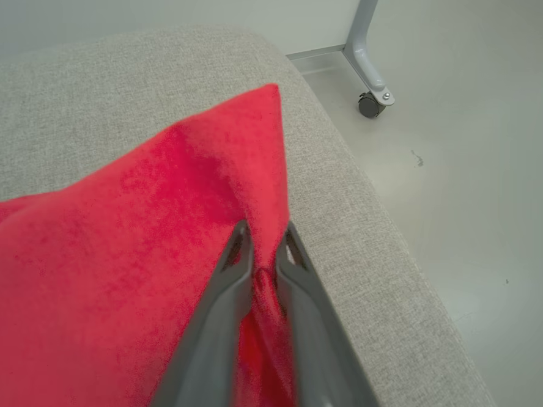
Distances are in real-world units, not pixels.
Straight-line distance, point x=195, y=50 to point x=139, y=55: five centimetres.
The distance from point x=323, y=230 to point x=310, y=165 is five centimetres.
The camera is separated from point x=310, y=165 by twenty-three centimetres.
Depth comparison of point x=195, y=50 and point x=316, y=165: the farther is point x=195, y=50.
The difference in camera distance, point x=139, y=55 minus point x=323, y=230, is six centimetres.
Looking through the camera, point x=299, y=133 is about twenty-four centimetres away.
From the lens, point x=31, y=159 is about twenty centimetres away.
